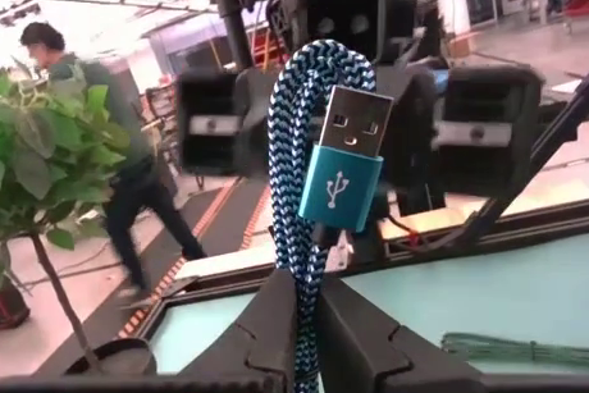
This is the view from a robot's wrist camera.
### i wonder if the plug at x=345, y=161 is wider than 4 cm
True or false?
false

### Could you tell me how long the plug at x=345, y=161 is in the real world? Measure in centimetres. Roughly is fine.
3 cm

